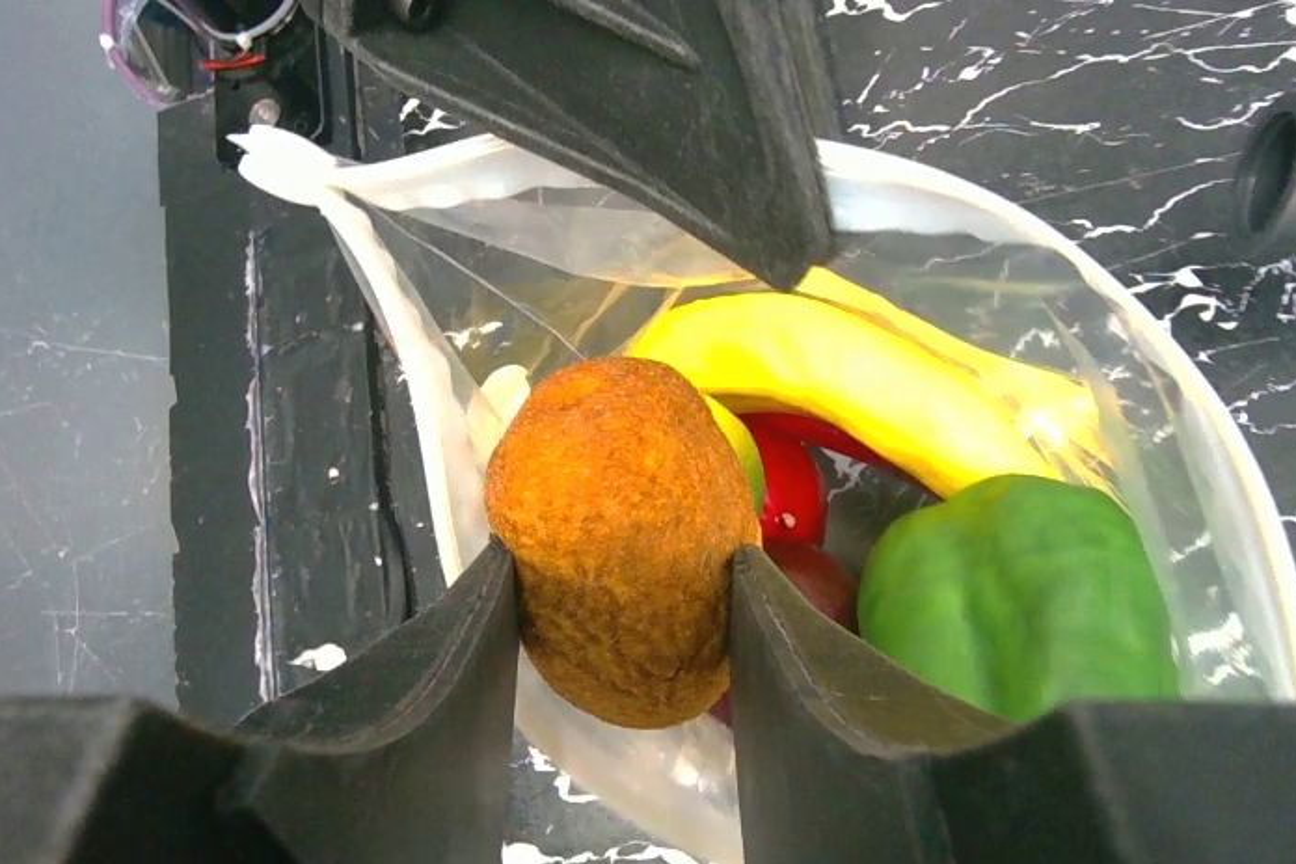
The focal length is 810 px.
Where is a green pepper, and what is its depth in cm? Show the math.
Pixel: (1012, 606)
Endpoints: (860, 620), (1152, 577)
Size in pixels = √((1152 − 860)² + (620 − 577)²) = 295 px
Real size ≈ 6.6 cm
Depth = focal length × real size / size in pixels = 810 × 6.6 / 295 = 18.1 cm
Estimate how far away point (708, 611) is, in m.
0.133
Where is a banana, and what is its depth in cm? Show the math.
Pixel: (777, 352)
Endpoints: (670, 311), (1057, 470)
Size in pixels = √((1057 − 670)² + (470 − 311)²) = 418 px
Real size ≈ 12.3 cm
Depth = focal length × real size / size in pixels = 810 × 12.3 / 418 = 23.8 cm
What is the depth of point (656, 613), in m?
0.129
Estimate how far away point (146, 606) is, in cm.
41.7
